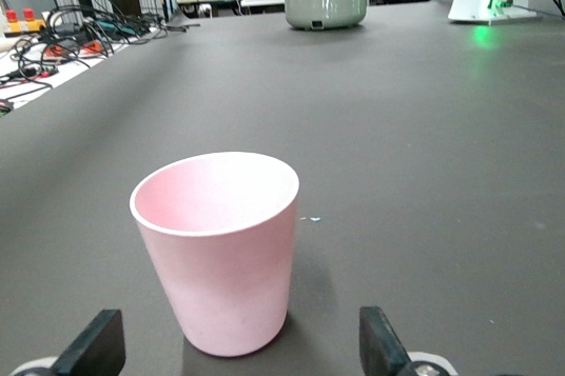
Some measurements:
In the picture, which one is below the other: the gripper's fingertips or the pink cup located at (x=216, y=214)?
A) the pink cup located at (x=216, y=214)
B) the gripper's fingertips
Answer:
B)
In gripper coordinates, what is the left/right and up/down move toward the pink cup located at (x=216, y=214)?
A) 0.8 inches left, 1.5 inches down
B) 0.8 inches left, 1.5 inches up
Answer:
B)
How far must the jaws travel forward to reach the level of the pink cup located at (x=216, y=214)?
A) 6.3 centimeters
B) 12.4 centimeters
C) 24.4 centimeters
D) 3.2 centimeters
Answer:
A)
